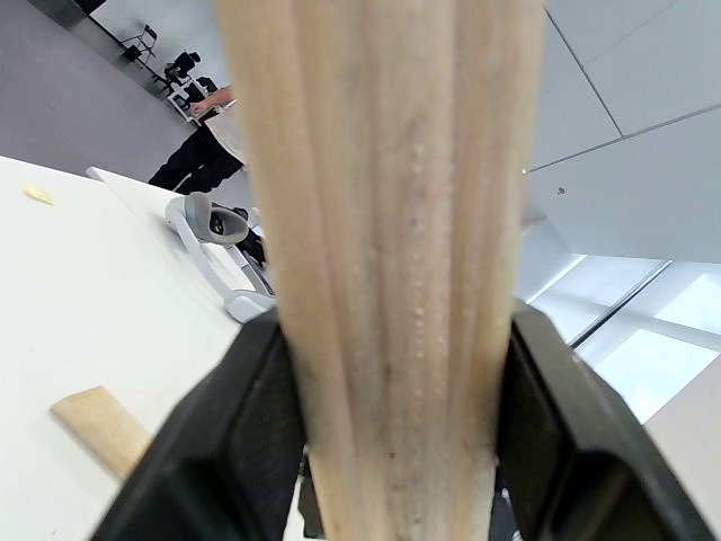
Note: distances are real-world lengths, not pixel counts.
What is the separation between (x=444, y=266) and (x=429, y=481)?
51 millimetres

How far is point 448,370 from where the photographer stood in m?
0.067

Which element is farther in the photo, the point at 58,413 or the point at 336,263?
the point at 58,413

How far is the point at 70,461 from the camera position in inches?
11.32

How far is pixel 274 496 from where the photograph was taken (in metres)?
0.065

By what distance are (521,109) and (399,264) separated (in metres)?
0.033

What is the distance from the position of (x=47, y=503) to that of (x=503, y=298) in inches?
14.52

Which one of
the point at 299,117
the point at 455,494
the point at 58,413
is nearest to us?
the point at 299,117

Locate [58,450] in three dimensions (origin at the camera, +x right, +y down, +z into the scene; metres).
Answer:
(-0.273, 0.137, 0.285)

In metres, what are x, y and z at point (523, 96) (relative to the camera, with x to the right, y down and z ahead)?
(0.024, -0.032, 0.057)

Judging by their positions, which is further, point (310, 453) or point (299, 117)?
point (310, 453)

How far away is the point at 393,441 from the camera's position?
7.4 centimetres

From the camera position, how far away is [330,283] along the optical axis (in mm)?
63

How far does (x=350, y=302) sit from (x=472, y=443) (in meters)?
0.042

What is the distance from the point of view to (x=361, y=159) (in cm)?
5.6

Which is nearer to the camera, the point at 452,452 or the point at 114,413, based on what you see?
the point at 452,452

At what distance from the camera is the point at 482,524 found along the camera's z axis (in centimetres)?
8.8

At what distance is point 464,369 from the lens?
67mm

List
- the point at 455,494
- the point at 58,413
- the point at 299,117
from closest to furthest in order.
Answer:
the point at 299,117, the point at 455,494, the point at 58,413

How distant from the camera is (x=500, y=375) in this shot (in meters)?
0.068

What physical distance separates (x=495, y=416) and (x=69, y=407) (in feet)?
1.313

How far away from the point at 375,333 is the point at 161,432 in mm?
39

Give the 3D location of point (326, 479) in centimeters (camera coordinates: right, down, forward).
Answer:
(-1.3, 4.7, 8.3)
